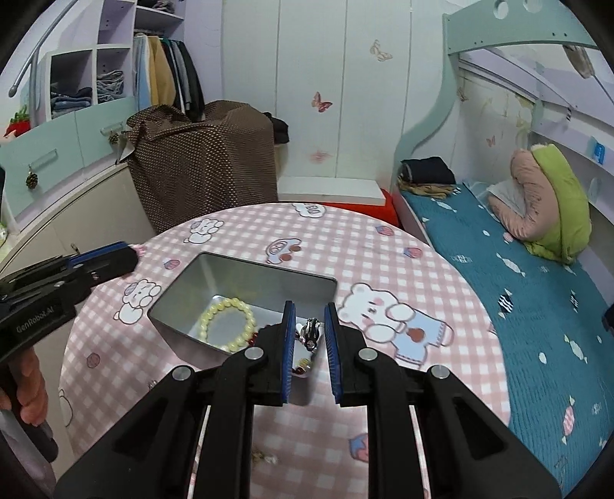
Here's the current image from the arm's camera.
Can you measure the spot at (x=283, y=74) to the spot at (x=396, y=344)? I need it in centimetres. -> 148.0
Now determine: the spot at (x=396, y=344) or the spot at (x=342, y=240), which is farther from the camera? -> spot at (x=342, y=240)
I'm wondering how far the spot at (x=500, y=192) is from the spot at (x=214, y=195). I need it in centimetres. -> 148.6
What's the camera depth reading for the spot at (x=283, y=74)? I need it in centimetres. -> 112.9
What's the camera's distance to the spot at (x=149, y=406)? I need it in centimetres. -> 4.4
